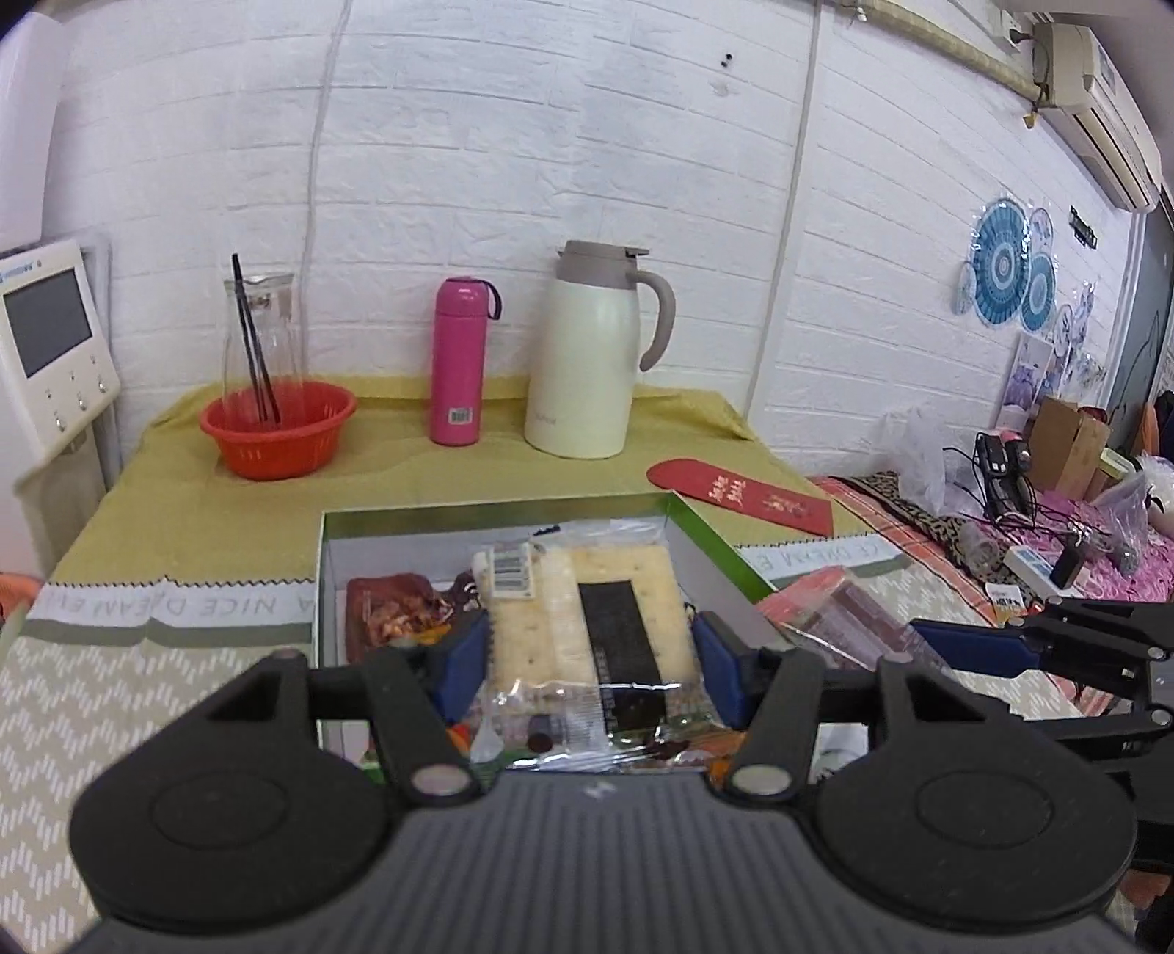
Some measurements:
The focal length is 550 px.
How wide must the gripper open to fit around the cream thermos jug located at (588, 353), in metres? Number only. 0.144
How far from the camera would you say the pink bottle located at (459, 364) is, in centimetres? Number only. 60.5
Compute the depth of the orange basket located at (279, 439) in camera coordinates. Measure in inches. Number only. 17.9
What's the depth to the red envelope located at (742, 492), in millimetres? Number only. 636
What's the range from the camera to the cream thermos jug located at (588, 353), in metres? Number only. 0.614
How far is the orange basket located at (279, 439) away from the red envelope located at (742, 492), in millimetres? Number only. 508
